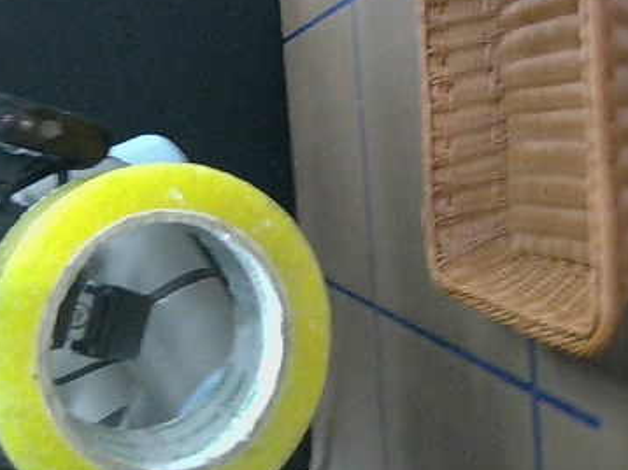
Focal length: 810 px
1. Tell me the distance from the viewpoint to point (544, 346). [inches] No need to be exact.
26 in
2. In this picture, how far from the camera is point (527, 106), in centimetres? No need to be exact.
61 cm
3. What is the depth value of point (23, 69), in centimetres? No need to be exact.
133 cm
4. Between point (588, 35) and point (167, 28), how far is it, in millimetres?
1062 mm
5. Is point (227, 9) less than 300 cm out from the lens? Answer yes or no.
Yes
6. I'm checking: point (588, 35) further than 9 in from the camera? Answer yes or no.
Yes
